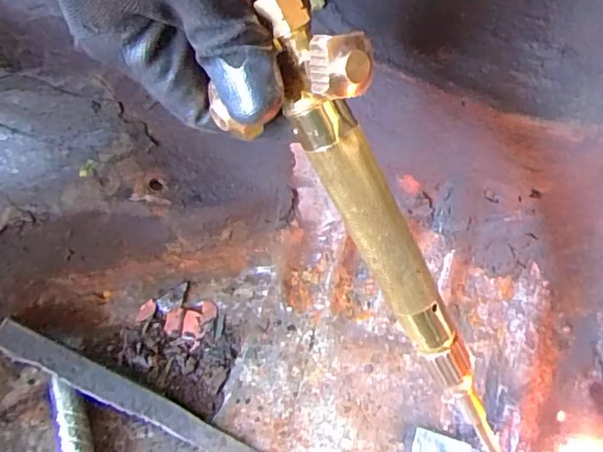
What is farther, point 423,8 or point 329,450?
point 329,450

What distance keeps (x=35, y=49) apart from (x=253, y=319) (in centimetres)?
26.3

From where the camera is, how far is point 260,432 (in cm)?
41.9

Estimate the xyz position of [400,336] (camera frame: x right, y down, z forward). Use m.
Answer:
(0.081, 0.089, 0.433)

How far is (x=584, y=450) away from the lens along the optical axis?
0.358 m

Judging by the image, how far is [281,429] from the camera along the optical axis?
41.9 centimetres

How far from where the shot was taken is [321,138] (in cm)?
23.4

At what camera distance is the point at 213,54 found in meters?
0.202

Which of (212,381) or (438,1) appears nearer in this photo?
(438,1)

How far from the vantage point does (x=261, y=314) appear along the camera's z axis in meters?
0.456

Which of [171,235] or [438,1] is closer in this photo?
[438,1]

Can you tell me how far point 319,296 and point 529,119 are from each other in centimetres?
21.6

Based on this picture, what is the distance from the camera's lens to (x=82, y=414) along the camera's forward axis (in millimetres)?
423

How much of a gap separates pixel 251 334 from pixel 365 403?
10.8cm

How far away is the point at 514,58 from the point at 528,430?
0.856 feet

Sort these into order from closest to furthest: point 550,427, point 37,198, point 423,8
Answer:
point 423,8 → point 550,427 → point 37,198

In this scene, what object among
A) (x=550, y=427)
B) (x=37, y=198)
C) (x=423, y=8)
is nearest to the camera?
(x=423, y=8)

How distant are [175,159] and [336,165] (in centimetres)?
22.4

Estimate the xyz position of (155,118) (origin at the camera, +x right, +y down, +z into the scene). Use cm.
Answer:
(-11.1, -8.3, 43.1)

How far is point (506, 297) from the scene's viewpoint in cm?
41.5

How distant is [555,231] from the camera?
381mm

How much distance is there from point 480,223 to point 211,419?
25.4cm

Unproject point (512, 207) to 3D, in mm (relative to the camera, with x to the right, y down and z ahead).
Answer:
(155, -13, 385)
